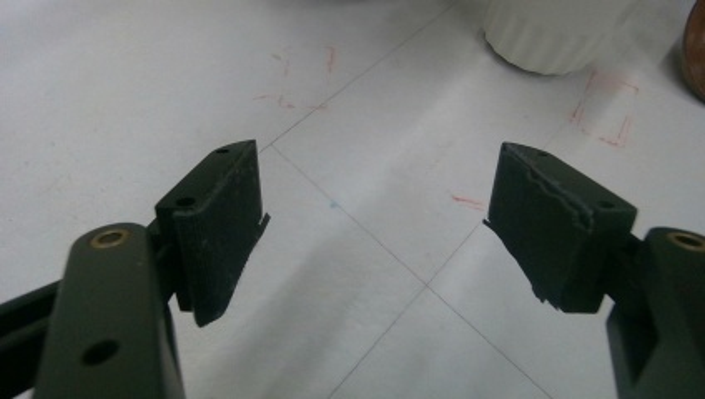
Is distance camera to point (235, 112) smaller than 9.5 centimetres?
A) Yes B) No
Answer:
B
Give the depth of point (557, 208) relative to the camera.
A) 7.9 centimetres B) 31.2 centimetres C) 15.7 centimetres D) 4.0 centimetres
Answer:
A
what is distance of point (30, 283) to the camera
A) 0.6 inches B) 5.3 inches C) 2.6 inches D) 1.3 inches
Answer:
B
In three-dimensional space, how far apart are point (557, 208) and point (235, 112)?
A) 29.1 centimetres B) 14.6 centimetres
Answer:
B
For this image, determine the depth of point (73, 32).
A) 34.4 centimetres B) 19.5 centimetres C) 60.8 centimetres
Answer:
B
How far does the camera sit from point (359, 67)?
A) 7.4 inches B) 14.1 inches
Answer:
A
